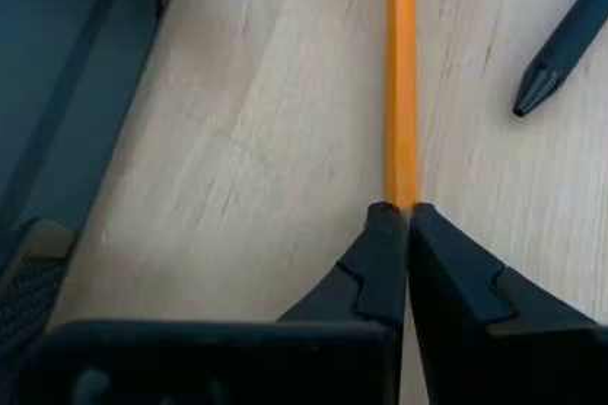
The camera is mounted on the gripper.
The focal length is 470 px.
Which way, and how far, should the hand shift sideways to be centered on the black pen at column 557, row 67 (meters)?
0.043 m to the right

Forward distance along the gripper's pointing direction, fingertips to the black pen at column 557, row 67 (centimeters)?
2.4 cm

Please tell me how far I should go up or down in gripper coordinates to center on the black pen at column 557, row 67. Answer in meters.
0.033 m up

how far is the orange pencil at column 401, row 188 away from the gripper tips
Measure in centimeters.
1.0 cm

